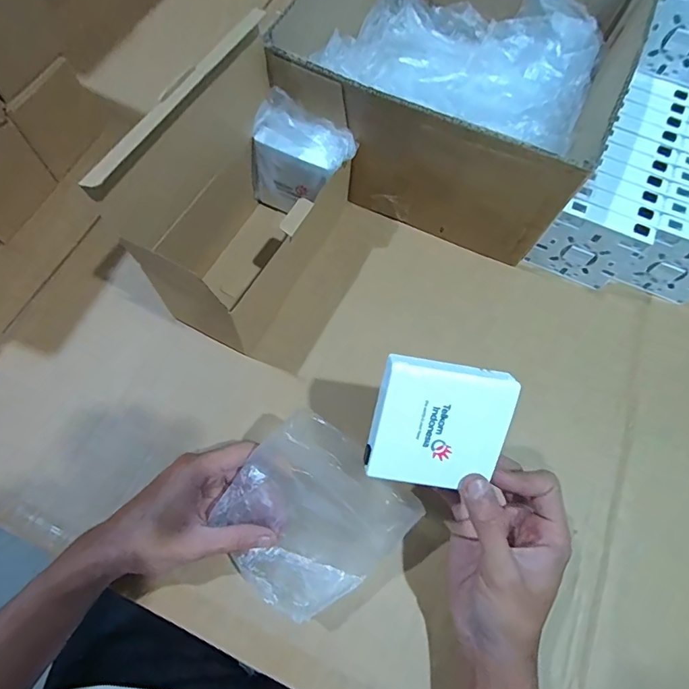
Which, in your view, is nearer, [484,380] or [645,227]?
[484,380]

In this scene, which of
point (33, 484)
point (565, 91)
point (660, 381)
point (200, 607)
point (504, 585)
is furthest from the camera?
point (565, 91)

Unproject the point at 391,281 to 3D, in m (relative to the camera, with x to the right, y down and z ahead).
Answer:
(0.050, -0.068, 0.481)

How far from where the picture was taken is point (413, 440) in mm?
297

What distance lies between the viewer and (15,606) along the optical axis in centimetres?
30.1

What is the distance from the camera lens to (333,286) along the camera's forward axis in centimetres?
47.0

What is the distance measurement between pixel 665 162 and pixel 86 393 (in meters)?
0.61

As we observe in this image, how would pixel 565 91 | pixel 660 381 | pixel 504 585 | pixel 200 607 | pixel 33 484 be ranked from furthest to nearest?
pixel 565 91 > pixel 660 381 > pixel 33 484 > pixel 200 607 > pixel 504 585

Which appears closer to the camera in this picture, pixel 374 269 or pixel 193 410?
pixel 193 410

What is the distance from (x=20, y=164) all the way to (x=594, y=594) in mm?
693

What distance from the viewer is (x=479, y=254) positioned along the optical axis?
496mm

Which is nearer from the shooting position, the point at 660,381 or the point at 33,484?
the point at 33,484

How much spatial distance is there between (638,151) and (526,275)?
0.15 meters

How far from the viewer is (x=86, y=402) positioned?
42.1 centimetres

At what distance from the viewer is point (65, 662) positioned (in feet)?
1.38

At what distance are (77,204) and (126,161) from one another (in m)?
0.25

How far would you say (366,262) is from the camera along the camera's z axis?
484mm

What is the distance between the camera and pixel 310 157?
41.7 cm

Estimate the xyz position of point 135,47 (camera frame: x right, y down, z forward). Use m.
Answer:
(-0.274, -0.390, 0.567)

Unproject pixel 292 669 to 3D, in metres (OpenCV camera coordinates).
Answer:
(-0.040, 0.246, 0.336)

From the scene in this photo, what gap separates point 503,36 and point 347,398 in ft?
1.64

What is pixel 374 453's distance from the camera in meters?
0.30

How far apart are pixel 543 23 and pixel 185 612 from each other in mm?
726
